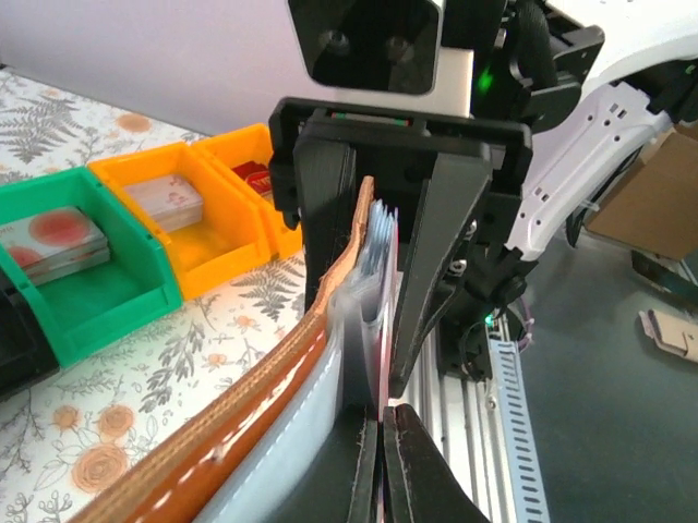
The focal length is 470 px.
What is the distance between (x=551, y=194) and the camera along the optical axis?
48.3cm

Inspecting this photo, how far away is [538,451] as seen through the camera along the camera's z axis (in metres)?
0.527

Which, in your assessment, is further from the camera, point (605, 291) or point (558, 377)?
point (605, 291)

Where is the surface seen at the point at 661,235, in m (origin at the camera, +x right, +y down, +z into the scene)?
(0.610, -0.050, 0.885)

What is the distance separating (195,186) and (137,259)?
13.6 cm

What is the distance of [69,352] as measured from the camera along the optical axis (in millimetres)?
418

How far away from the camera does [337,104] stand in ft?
0.606

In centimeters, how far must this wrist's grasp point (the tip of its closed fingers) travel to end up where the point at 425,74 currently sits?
10.7

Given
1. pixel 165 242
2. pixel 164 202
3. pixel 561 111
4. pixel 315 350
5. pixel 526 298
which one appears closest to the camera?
pixel 315 350

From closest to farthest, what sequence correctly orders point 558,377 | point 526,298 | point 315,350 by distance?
point 315,350 < point 558,377 < point 526,298

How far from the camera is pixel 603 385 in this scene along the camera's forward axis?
2.061 feet

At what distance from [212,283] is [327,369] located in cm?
46.5

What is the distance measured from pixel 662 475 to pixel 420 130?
23.97 inches

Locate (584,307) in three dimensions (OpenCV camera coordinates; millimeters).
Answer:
(376, 74, 733)

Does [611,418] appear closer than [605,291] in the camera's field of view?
Yes

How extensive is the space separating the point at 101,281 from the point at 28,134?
269mm

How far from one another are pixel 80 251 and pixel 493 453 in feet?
1.602

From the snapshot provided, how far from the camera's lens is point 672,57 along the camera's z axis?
344 mm

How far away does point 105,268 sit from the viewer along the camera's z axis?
0.524 m

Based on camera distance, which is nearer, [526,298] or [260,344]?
[260,344]

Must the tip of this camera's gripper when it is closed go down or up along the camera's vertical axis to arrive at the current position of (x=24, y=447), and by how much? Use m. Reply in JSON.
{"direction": "down", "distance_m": 0.116}

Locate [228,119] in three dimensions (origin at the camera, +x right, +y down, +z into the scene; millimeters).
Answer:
(-201, -238, 800)

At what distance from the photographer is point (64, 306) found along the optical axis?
1.580ft

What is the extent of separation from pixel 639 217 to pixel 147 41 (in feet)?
2.955

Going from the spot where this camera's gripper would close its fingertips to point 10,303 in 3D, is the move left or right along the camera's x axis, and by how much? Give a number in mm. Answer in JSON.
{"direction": "left", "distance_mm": 279}

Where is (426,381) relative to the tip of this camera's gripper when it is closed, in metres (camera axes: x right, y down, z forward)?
(0.085, 0.107, 0.456)

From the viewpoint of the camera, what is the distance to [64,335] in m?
0.414
